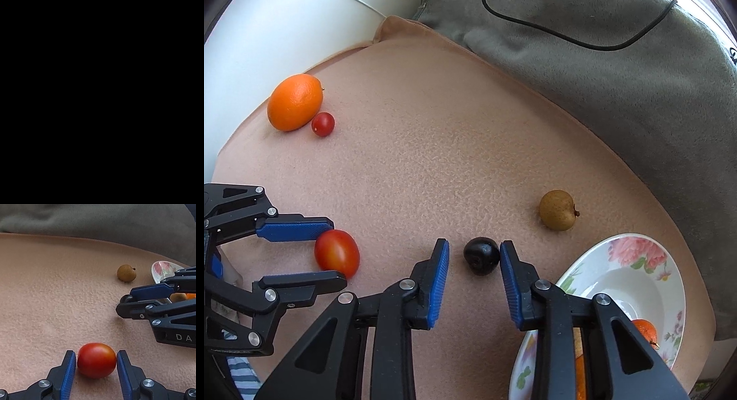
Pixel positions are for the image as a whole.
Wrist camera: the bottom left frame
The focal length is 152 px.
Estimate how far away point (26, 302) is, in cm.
15.7
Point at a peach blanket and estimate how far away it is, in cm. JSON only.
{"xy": [25, 289], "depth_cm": 16.9}
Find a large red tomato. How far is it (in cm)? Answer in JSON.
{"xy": [96, 360], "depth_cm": 11.1}
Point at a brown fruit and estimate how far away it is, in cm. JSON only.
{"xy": [126, 273], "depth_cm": 22.0}
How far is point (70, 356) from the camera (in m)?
0.110
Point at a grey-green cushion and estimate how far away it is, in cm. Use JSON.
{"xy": [62, 213], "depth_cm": 22.1}
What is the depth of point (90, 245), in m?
0.274
